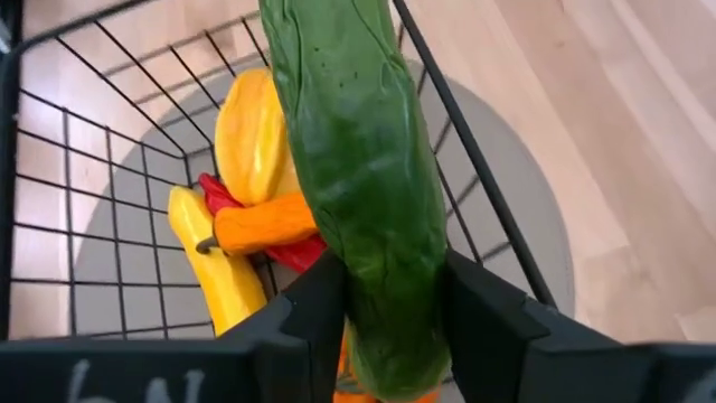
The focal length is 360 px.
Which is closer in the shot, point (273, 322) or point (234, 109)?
point (273, 322)

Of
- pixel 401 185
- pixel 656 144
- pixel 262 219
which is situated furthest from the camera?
pixel 656 144

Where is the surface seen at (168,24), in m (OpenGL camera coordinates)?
(-0.192, 0.180, -0.366)

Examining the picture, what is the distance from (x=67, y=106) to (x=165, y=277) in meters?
0.218

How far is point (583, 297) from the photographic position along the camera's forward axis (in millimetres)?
236

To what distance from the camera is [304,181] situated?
0.087 meters

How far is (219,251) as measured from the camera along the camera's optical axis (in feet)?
0.791

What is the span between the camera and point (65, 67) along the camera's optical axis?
370 millimetres

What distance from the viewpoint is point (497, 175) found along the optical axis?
0.268 meters

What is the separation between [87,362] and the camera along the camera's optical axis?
0.111ft

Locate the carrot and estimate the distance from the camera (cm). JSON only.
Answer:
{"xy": [266, 224], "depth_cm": 22.4}

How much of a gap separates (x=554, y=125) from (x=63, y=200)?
0.419m

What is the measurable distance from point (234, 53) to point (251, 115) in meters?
0.145

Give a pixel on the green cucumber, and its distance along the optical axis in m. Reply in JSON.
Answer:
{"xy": [360, 179], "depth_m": 0.081}

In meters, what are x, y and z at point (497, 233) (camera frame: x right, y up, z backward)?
(0.099, -0.023, -0.256)

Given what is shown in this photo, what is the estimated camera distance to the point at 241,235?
0.224 meters

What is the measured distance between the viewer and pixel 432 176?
3.45 inches

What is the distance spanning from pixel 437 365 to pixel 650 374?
7.1 centimetres
